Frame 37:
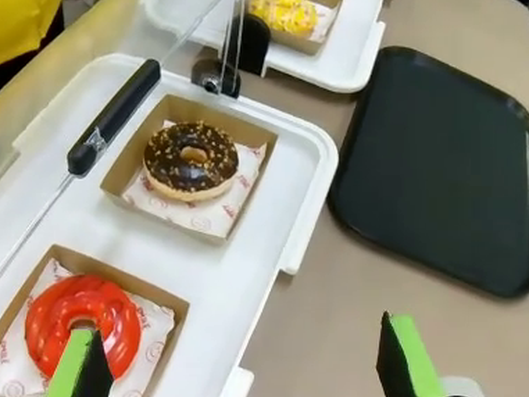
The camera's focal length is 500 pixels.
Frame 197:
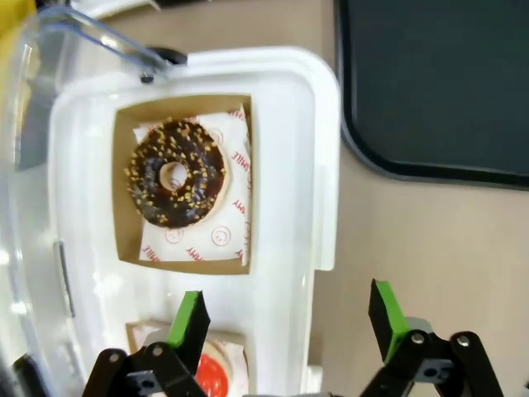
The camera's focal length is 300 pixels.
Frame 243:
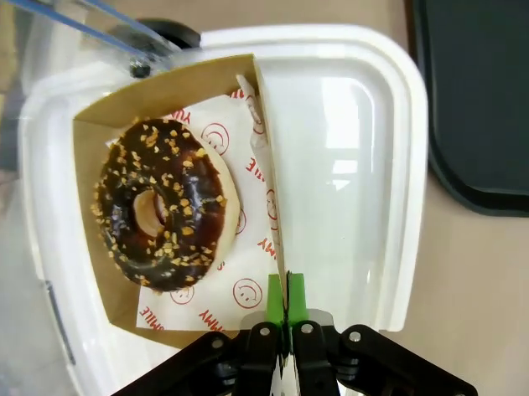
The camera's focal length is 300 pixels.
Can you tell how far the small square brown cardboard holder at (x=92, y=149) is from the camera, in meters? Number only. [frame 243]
0.167
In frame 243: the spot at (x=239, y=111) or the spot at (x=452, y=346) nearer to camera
spot at (x=239, y=111)
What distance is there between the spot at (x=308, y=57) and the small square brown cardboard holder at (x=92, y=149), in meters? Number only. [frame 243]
0.141
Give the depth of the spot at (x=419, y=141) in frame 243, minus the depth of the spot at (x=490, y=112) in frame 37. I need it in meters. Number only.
-0.516
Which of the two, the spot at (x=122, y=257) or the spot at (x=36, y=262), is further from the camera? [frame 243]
spot at (x=36, y=262)
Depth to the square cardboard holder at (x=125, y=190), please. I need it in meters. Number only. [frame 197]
0.259
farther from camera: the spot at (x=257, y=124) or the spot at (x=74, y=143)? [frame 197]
spot at (x=74, y=143)
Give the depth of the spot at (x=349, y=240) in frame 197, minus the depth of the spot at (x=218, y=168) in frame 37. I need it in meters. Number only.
-0.230
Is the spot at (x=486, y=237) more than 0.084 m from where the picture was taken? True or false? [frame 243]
true
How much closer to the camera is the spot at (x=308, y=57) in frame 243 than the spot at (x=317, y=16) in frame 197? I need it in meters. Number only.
0.079
